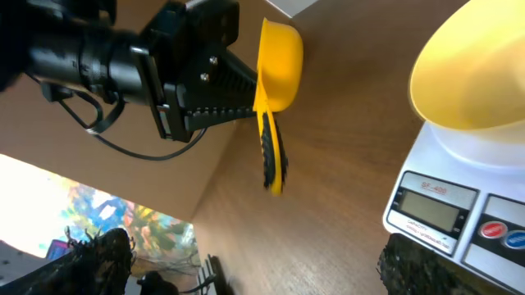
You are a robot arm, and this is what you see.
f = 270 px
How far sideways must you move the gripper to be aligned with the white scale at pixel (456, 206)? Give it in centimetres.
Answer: 15.6 cm to the right
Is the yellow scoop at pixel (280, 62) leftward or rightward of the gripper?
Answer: right
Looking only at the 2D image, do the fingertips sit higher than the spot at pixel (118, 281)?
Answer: yes
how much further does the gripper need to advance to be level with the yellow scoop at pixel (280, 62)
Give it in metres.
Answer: 0.108 m
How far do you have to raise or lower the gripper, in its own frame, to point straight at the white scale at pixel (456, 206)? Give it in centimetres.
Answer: 5.9 cm down
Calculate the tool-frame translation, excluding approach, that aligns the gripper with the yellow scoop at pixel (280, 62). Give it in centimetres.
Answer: 1.2 cm to the right, 4.9 cm up
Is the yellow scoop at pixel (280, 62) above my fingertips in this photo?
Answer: yes
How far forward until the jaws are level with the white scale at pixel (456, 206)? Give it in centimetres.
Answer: 10.1 cm
